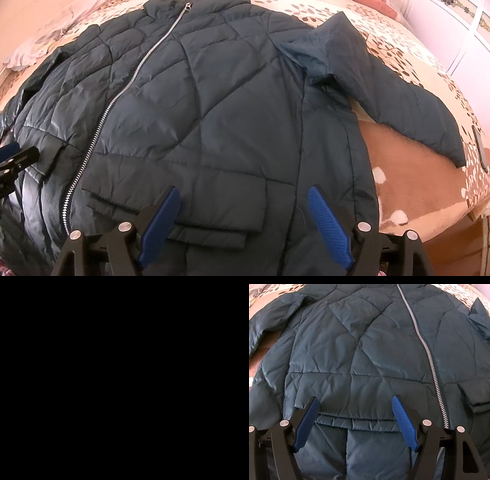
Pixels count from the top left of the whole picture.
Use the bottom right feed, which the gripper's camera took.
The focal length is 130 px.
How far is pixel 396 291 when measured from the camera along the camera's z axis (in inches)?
11.07

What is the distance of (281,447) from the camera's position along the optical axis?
4.9 cm

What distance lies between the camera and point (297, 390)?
127mm

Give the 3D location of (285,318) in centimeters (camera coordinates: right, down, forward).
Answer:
(-14.6, -10.9, 16.8)

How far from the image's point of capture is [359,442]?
11.9 cm

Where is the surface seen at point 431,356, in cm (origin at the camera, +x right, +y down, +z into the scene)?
(9.9, -3.6, 18.2)

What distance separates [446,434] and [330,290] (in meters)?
0.33

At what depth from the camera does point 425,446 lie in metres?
0.06

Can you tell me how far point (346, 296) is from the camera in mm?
232

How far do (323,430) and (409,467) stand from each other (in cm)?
10.3

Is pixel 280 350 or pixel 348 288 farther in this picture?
pixel 348 288

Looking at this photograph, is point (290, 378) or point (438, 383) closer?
point (290, 378)

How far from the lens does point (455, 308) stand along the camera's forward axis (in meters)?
0.27

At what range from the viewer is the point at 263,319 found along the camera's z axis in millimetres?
152

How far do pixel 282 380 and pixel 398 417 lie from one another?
139mm

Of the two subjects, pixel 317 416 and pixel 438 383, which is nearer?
pixel 317 416

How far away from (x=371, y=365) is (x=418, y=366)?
6.1 cm
